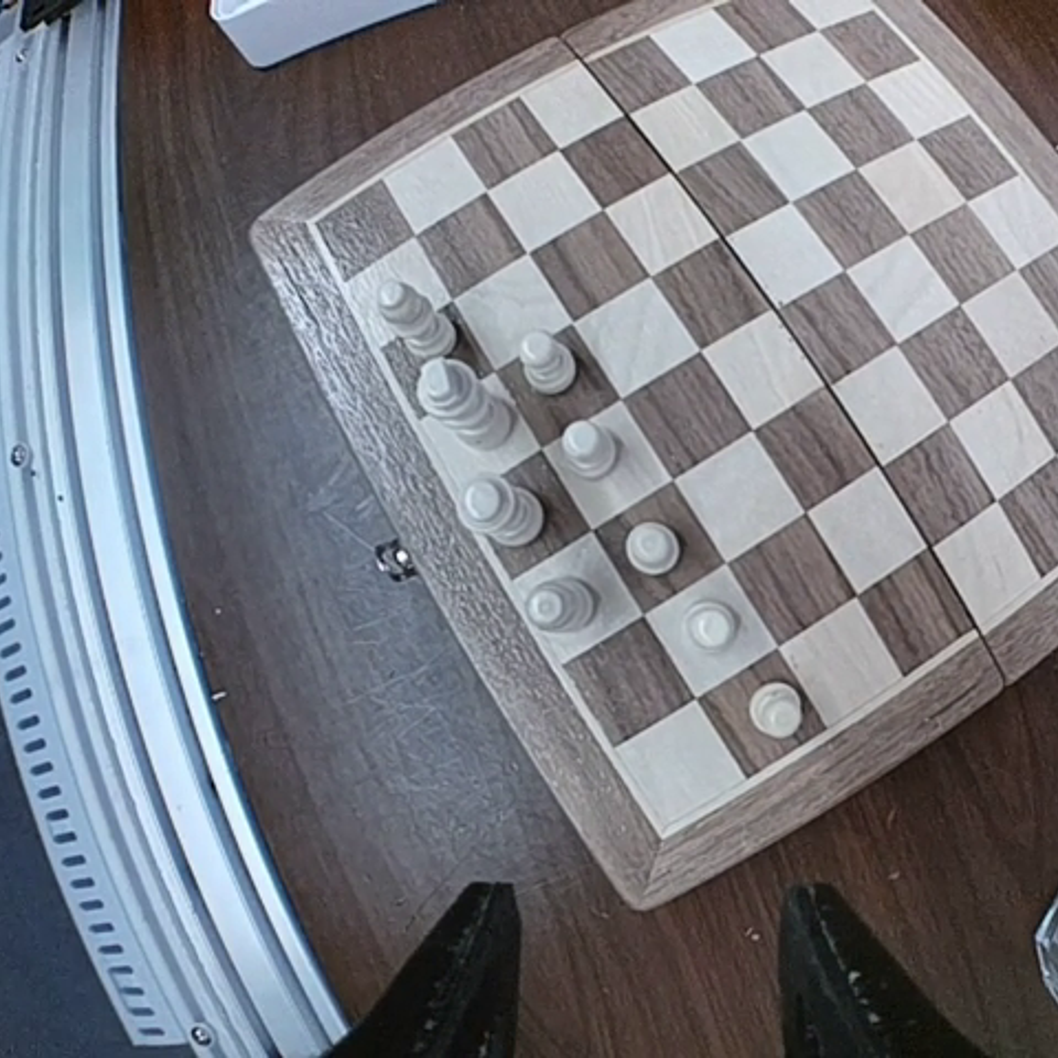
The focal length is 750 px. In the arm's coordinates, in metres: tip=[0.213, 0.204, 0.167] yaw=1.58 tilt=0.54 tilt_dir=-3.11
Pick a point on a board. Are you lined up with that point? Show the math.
Board: at (882, 369)
Where the gripper would land: (656, 753)
Offset right in the picture ≈ 0.076 m
Offset up in the picture ≈ 0.119 m
Picture right, in the arm's axes = (cos(yaw), sin(yaw)) = (cos(1.58), sin(1.58)) = (-0.009, 1.000)
Picture up, in the arm's axes = (-sin(yaw), cos(yaw)) = (-1.000, -0.009)
Move = offset right * picture right + offset up * picture up = 0.076 * (-0.009, 1.000) + 0.119 * (-1.000, -0.009) = (-0.120, 0.075) m
New position = tip + move = (0.213, 0.204) + (-0.120, 0.075) = (0.093, 0.279) m
Distance to move = sqrt((-0.120)^2 + 0.075^2) = 0.142 m
Lined up (within 0.02 m)? 0.142 >= 0.02, so no
